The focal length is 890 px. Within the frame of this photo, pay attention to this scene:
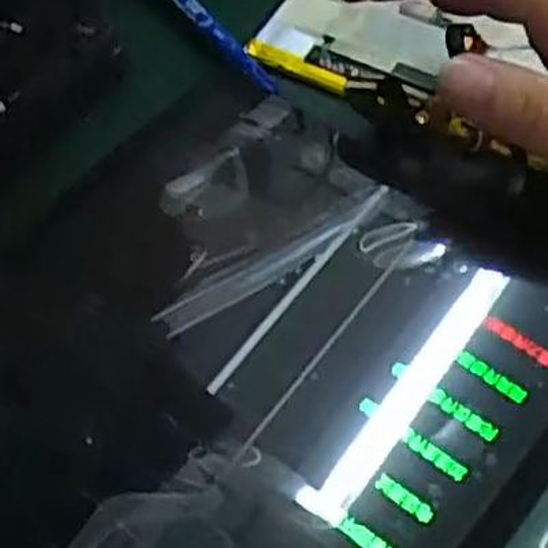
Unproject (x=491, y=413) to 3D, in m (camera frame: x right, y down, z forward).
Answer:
(0.056, 0.036, 0.226)

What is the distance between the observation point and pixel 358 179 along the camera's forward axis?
26.7 cm

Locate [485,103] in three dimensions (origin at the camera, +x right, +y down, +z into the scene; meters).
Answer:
(0.057, -0.046, 0.238)

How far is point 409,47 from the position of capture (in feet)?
1.065

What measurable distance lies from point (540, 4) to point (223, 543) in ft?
0.530

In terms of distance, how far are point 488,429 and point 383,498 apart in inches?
1.27

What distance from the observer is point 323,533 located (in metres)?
0.211

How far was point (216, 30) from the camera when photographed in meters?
0.339

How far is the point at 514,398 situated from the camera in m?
0.228

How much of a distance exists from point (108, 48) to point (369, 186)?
11.9 centimetres

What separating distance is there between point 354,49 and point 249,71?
0.041m

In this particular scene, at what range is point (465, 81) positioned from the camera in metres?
0.239

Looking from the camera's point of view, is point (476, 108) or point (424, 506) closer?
point (424, 506)

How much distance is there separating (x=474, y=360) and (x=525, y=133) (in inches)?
2.47

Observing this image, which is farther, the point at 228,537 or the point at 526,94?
the point at 526,94

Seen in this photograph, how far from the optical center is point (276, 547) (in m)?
0.209

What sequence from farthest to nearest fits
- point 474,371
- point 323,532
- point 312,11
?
1. point 312,11
2. point 474,371
3. point 323,532

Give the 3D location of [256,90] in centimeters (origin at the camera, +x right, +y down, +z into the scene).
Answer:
(-0.6, -6.6, 32.3)

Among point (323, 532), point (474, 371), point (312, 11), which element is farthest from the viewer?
point (312, 11)

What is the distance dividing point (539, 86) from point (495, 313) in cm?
6.2

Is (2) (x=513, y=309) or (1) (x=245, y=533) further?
(2) (x=513, y=309)

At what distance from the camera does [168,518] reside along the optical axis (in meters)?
0.215

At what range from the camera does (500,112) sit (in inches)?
9.38
